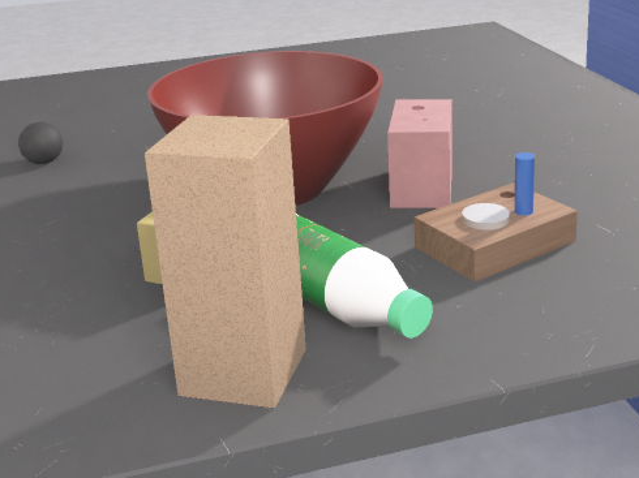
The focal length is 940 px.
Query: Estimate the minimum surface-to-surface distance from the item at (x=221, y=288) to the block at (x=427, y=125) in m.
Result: 0.240
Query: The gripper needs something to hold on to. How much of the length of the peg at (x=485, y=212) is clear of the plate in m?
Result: 0.006
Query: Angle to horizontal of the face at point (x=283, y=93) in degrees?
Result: 63
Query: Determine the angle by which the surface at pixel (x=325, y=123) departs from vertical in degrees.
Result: 14
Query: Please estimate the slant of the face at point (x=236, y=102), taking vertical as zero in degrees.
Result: 28
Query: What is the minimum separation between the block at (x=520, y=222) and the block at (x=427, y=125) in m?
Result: 0.041
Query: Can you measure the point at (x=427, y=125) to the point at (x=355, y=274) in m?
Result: 0.235
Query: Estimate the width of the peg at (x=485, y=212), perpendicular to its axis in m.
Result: 0.038
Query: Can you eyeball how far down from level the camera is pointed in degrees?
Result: 26
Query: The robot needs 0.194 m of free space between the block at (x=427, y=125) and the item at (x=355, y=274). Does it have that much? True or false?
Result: false
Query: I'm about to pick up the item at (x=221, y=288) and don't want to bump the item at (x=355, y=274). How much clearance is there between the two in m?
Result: 0.026
